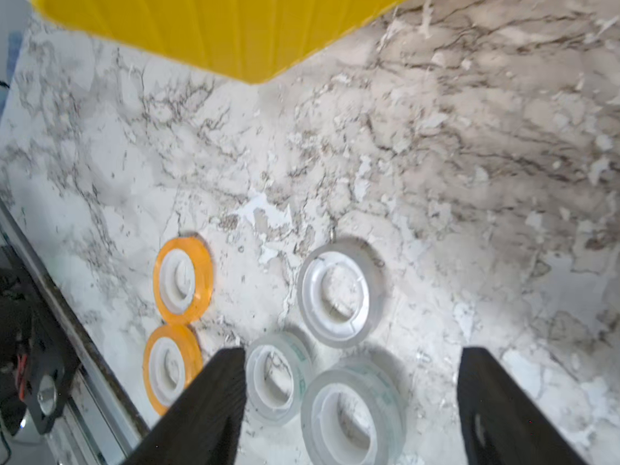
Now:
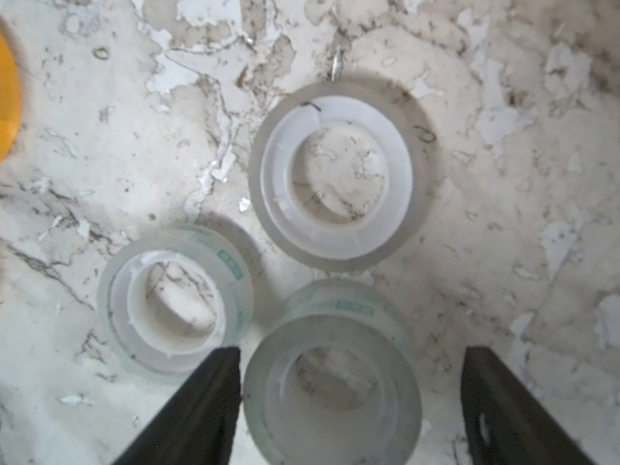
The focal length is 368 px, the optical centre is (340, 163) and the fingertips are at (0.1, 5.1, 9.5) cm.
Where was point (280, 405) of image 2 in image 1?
[321, 434]
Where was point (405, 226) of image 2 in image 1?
[372, 315]
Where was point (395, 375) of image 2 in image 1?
[374, 411]
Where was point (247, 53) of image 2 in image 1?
[296, 236]
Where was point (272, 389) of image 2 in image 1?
[315, 422]
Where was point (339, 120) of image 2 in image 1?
[334, 263]
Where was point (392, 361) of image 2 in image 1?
[372, 402]
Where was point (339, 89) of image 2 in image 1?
[332, 247]
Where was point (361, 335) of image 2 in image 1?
[352, 383]
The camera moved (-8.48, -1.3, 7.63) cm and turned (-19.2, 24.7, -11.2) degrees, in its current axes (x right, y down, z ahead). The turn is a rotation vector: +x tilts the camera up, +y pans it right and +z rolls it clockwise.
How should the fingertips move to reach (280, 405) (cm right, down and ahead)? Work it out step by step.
Match in image 1: (321, 434)
Lens distortion: small
With the camera's turn undone = (321, 434) rotated by (19.2, -24.7, 11.2) degrees = (123, 276)
Parallax in x = 123 - 280 = -157 px
Pixels from centre = 123 - 340 = -217 px
Depth = (focal length * move right - pixels from centre * move ahead) / parallax = (368 * (-8.48) - (-217) * 7.63) / (-157) = (-3120.64 - (-1655.71)) / (-157) = -1464.93 / (-157) = 9.3 cm
Right of the camera: about -1.5 cm
Down from the camera: about 5.7 cm
Offset = (right, down, depth) - fingertips = (-1.5, 5.7, 9.3) - (0.1, 5.1, 9.5) = (-1.6, 0.6, -0.2) cm
Would the fingertips close on that exact spot? yes
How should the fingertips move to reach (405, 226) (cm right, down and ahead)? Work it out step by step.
Match in image 1: (372, 315)
Lens distortion: small
With the camera's turn undone = (372, 315) rotated by (19.2, -24.7, 11.2) degrees = (193, 176)
Parallax in x = 193 - 405 = -212 px
Pixels from centre = 193 - 340 = -147 px
Depth = (focal length * move right - pixels from centre * move ahead) / parallax = (368 * (-8.48) - (-147) * 7.63) / (-212) = (-3120.64 - (-1121.61)) / (-212) = -1999.03 / (-212) = 9.4 cm
Right of the camera = (x - centre x) * depth / focal length = (405 - 340) * 9.4 / 368 = 1.7 cm
Down from the camera = (y - centre y) * depth / focal length = (226 - 163) * 9.4 / 368 = 1.6 cm
Offset = (right, down, depth) - fingertips = (1.7, 1.6, 9.4) - (0.1, 5.1, 9.5) = (1.6, -3.5, -0.1) cm
Would the fingertips close on that exact spot? no
